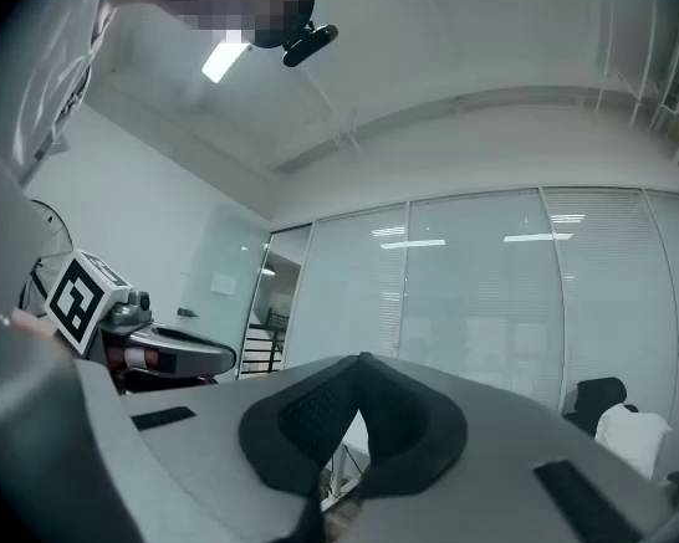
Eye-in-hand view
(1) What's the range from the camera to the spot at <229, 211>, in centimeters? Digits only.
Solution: 208.0
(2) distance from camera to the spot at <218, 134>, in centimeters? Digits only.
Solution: 192.7
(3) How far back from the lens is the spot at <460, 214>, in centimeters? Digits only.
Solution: 117.6
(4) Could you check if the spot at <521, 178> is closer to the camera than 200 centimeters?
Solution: Yes.
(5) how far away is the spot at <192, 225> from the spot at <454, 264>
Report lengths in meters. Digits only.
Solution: 2.460
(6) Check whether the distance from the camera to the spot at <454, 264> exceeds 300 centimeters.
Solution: No.
